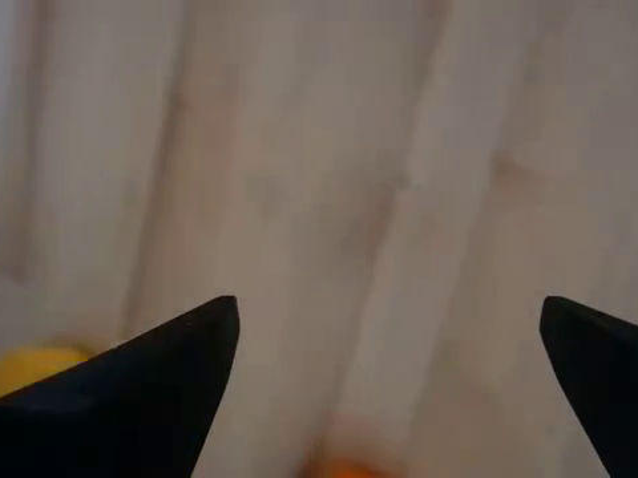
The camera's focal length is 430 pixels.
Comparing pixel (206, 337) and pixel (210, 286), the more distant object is pixel (210, 286).
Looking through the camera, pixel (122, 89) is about 247 millimeters away.
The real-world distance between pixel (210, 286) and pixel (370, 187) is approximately 110 millimeters.
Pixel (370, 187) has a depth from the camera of 243 millimeters.
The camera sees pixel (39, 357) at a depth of 255 millimeters.
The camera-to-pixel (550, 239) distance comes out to 238 millimeters.
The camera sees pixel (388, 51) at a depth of 231 millimeters.
